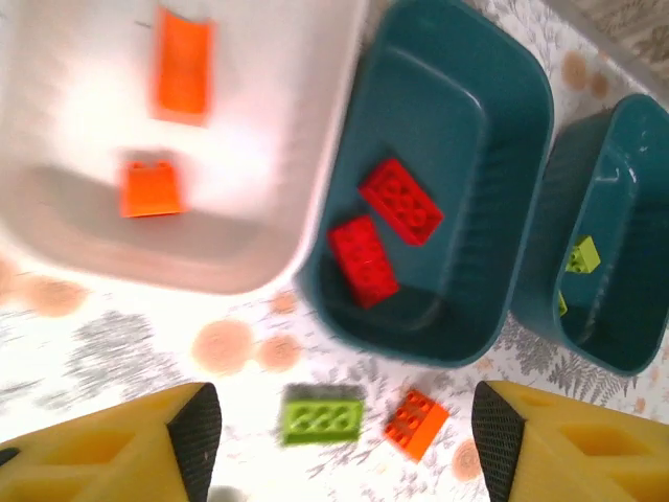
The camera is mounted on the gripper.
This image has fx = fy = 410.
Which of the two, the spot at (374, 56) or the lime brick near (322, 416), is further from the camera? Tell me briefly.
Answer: It would be the lime brick near (322, 416).
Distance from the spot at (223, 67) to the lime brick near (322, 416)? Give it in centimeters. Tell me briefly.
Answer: Approximately 25.8 centimeters.
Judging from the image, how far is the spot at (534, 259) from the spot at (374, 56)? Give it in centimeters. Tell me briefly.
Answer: I get 22.5 centimeters.
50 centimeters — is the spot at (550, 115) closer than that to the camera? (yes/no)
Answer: Yes
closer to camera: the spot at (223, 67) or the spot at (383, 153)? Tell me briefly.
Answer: The spot at (223, 67) sits closer.
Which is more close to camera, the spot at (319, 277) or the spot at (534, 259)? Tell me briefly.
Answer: The spot at (319, 277), it seems.
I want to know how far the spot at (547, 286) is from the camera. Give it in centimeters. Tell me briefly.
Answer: 33.6 centimeters.
